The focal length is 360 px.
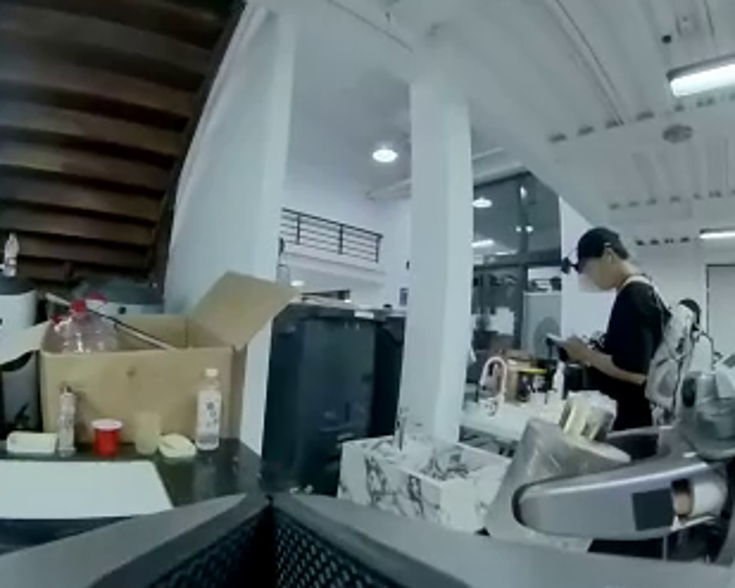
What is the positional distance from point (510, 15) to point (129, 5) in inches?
76.82

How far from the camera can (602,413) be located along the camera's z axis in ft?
0.65

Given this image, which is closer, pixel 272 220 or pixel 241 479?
pixel 241 479

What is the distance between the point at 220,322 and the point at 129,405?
445mm

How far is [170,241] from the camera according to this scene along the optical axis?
2.62 meters

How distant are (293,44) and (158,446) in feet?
5.69

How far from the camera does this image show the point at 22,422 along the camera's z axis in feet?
3.07

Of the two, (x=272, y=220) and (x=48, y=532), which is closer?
(x=48, y=532)

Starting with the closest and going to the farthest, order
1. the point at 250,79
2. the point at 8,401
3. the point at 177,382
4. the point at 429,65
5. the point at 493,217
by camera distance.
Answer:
the point at 177,382 → the point at 8,401 → the point at 250,79 → the point at 429,65 → the point at 493,217

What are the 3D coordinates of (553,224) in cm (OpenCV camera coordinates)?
(309.5, -114.4, 589.2)

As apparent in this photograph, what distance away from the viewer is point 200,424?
0.87 metres

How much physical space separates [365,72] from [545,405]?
3.87 m

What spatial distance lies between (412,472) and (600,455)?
3.233 feet

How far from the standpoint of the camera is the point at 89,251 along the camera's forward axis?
2178mm

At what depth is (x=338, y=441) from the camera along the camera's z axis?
1569 mm

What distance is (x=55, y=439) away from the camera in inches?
25.05

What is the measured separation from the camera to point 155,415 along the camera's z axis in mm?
815

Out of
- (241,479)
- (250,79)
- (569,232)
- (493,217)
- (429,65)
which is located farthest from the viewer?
(493,217)

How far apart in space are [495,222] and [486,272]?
0.92 meters

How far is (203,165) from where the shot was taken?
2.06 metres

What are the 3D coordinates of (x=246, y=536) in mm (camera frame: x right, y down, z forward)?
(-31, 68, 83)

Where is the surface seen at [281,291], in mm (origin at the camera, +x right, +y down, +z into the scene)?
(-268, -9, 1112)

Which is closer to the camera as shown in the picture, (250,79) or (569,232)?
(250,79)
